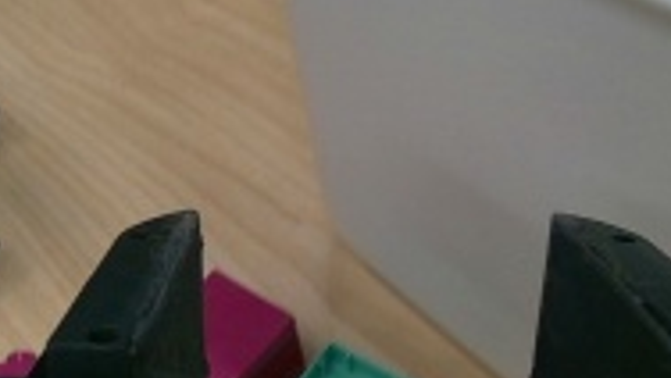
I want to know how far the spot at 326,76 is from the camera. The spot at 326,76 sits about 19.9 centimeters away.
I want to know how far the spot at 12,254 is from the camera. The spot at 12,254 sits about 28.6 centimeters away.
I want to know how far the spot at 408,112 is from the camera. The spot at 408,112 sits about 17.6 centimeters away.
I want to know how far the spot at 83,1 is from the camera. The spot at 83,1 sits about 40.3 centimeters away.
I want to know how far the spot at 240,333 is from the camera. The spot at 240,333 sits about 21.4 centimeters away.
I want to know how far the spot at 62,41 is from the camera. The spot at 62,41 sits about 38.0 centimeters away.
